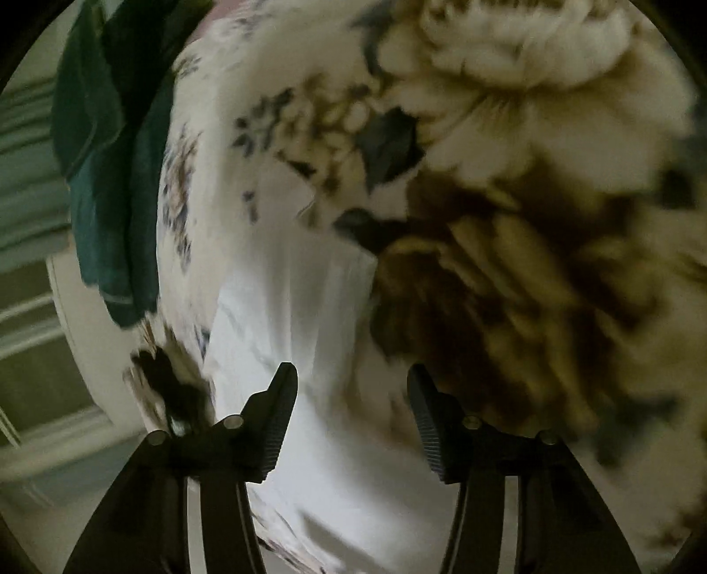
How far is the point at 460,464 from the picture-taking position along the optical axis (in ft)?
0.205

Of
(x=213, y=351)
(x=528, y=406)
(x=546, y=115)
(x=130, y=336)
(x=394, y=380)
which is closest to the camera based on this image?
(x=546, y=115)

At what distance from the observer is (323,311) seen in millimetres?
165

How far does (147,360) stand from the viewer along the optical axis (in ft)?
1.401

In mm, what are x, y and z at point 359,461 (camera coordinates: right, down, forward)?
(6, 122, 177)

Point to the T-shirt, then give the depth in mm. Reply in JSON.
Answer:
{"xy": [309, 318], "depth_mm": 175}

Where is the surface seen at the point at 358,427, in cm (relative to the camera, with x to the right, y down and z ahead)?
(0.4, 8.9, 17.4)

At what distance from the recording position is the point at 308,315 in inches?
6.90

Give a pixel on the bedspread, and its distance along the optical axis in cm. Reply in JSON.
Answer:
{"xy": [530, 265], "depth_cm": 8.9}

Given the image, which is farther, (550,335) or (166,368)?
(166,368)

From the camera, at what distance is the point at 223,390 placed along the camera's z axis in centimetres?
34.0

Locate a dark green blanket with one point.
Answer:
[110,177]

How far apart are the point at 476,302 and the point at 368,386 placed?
8.5cm

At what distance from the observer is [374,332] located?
14.7 centimetres

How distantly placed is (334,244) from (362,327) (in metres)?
0.049

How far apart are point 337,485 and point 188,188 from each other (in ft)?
1.240

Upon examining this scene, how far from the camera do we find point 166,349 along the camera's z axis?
47.7 cm

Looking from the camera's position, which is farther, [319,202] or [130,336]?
[130,336]

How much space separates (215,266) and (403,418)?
229 millimetres

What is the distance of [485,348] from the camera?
10.9 centimetres
